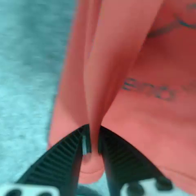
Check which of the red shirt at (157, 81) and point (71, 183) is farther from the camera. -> Looks like the red shirt at (157, 81).
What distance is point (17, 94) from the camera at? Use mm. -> 145 mm.
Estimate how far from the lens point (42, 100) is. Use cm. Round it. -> That's 15 cm.
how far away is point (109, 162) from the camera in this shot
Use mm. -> Maybe 95 mm.
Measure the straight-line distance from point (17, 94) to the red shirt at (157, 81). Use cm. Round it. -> Roughly 11 cm in a straight line.
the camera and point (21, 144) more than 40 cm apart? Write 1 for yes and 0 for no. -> 0
